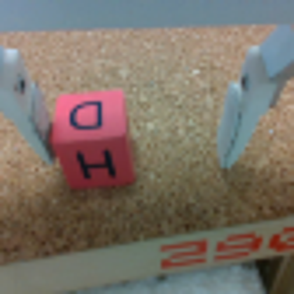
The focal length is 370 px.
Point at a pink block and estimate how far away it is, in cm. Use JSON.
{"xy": [89, 141], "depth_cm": 16.9}
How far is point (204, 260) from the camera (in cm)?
19.6
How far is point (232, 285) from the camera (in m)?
0.20
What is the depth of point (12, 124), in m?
0.23
